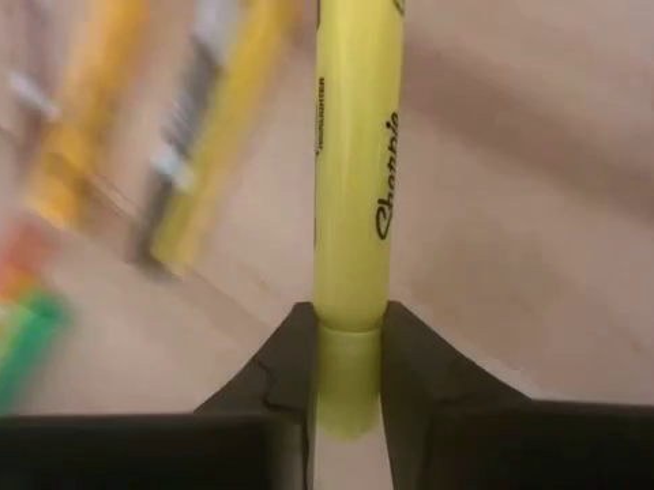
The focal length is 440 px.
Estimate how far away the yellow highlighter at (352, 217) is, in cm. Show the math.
True size: about 1.5 cm
Opposite edges: (315, 217), (391, 219)
Size in the image = sqrt((391 - 315)^2 + (219 - 217)^2) = 76 px
Distance = focal length * true size / size in the image = 440 * 1.5 / 76 = 8.7 cm
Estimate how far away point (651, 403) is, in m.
0.168
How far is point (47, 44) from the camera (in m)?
0.239
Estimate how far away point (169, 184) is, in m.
0.222
